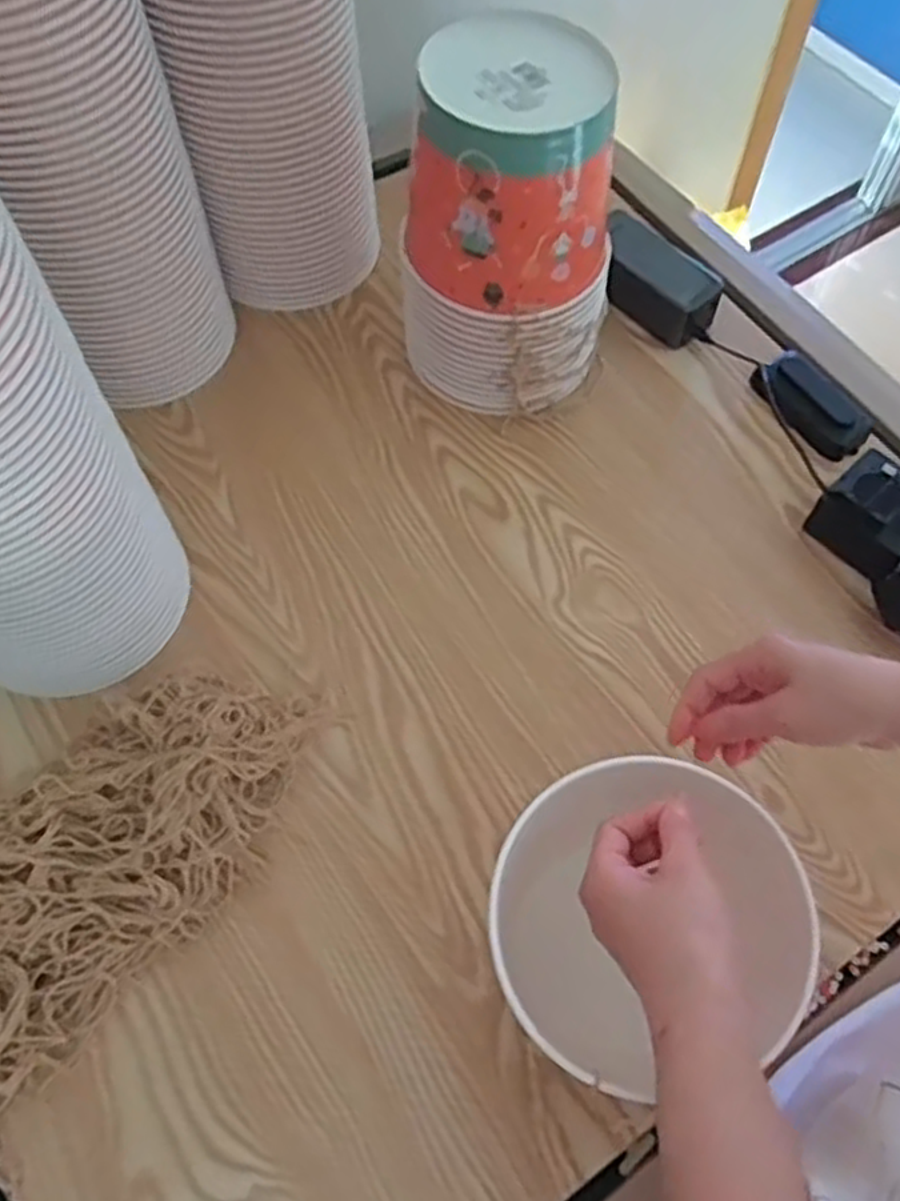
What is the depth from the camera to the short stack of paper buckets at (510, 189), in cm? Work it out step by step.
Edge pixels: (515, 10), (495, 416)
Actual size across the view ≈ 31.0 cm
Apparent size = √((515 - 495)² + (416 - 10)²) = 406 px
Focal length ≈ 870 px
Depth = focal length × actual size / apparent size = 870 × 31.0 / 406 = 66.4 cm
